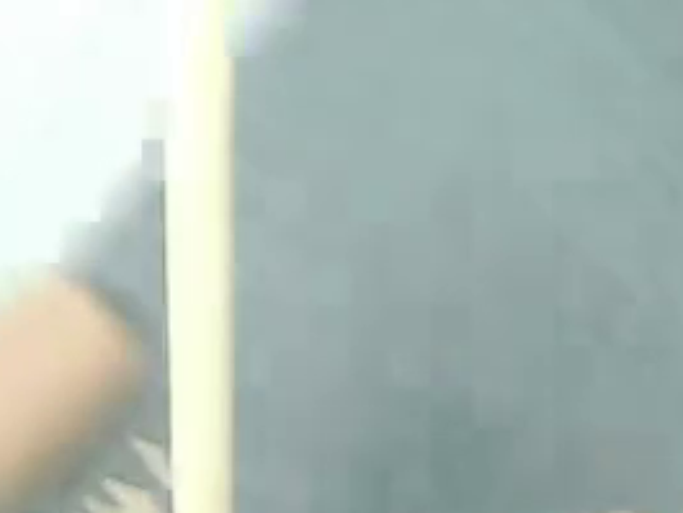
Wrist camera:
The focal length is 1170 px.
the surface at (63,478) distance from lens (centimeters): 39.2
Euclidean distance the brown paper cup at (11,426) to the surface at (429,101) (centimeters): 19.0
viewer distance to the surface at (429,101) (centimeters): 43.7
